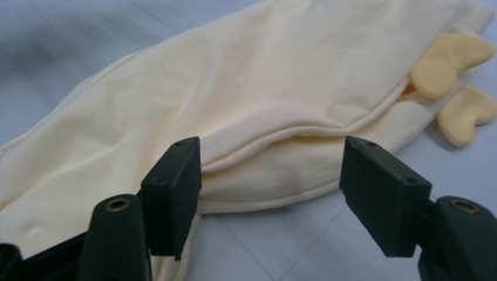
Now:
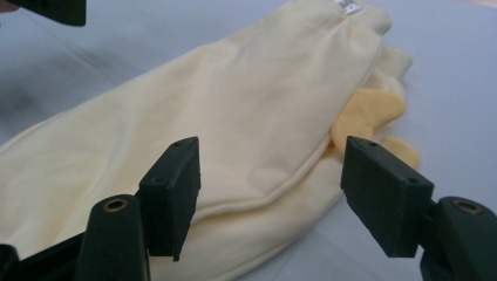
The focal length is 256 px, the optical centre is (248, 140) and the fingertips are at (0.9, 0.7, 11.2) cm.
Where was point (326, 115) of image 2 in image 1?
[406, 60]
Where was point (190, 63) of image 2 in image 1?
[264, 11]
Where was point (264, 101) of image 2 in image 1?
[341, 45]
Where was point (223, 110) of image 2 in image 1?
[300, 53]
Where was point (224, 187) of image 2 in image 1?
[305, 116]
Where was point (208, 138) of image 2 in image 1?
[285, 78]
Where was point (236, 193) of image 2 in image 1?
[320, 120]
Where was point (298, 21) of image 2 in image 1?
out of view
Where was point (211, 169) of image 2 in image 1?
[287, 105]
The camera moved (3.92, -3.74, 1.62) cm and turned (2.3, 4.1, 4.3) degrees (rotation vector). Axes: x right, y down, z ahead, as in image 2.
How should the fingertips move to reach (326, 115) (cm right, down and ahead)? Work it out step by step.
Match in image 1: (406, 60)
Lens distortion: small
Corrected for the turn = (406, 60) rotated by (-2.3, -4.1, -4.3) degrees = (374, 64)
Shift in y = 64 - 115 = -51 px
Pixels from centre = 64 - 140 = -76 px
Depth = (focal length * move down - pixels from centre * move ahead) / shift = (256 * (-3.74) - (-76) * 1.62) / (-51) = (-957.44 - (-123.12)) / (-51) = -834.32 / (-51) = 16.4 cm
Right of the camera = (x - centre x) * depth / focal length = (326 - 248) * 16.4 / 256 = 5.0 cm
Down from the camera = (y - centre y) * depth / focal length = (115 - 140) * 16.4 / 256 = -1.6 cm
From the fingertips = (right, down, depth) - fingertips = (5.0, -1.6, 16.4) - (0.9, 0.7, 11.2) = (4.1, -2.3, 5.2) cm
If I closed now, would that point be between the fingertips? no
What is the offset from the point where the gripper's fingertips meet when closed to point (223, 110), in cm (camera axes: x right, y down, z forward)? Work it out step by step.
Match in image 1: (300, 53)
Lens distortion: small
Corrected for the turn = (300, 53) rotated by (-2.3, -4.1, -4.3) degrees = (275, 62)
Shift in x = 275 - 223 = 52 px
Pixels from centre = 275 - 248 = 27 px
Depth = (focal length * move right - pixels from centre * move ahead) / shift = (256 * 3.92 - 27 * 1.62) / 52 = (1003.52 - 43.74) / 52 = 959.78 / 52 = 18.5 cm
Right of the camera = (x - centre x) * depth / focal length = (223 - 248) * 18.5 / 256 = -1.8 cm
Down from the camera = (y - centre y) * depth / focal length = (110 - 140) * 18.5 / 256 = -2.2 cm
From the fingertips = (right, down, depth) - fingertips = (-1.8, -2.2, 18.5) - (0.9, 0.7, 11.2) = (-2.7, -2.9, 7.3) cm
If I closed now, would that point be between the fingertips? no
